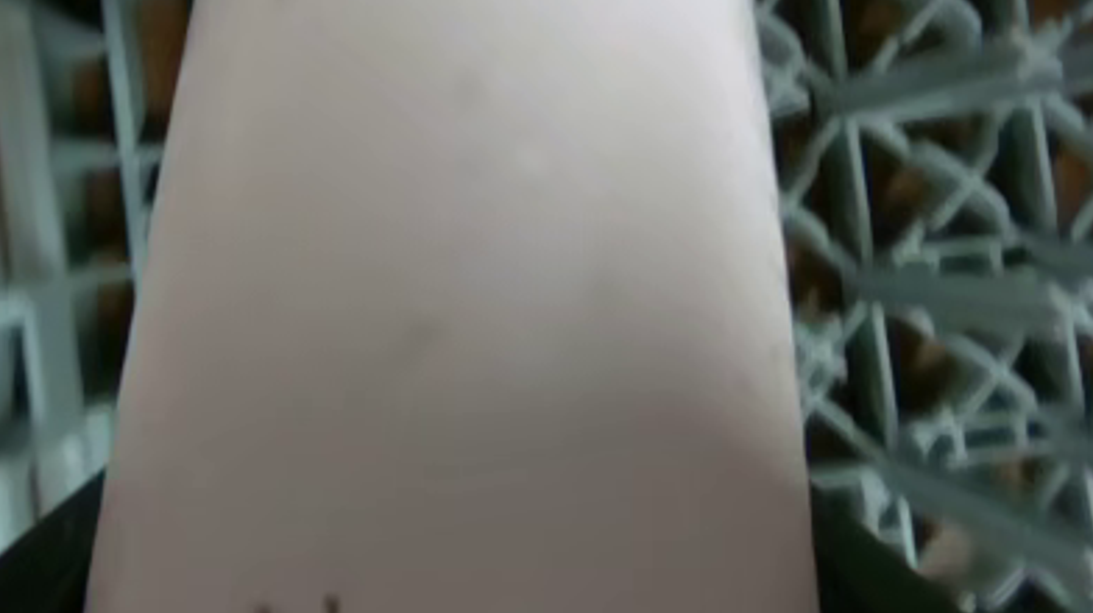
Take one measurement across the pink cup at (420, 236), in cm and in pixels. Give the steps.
True size ≈ 6.3 cm
Edge pixels: (151, 236), (779, 236)
Apparent size = 779 - 151 = 628 px
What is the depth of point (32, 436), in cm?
17.0
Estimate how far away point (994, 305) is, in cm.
20.0
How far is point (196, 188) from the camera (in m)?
0.088
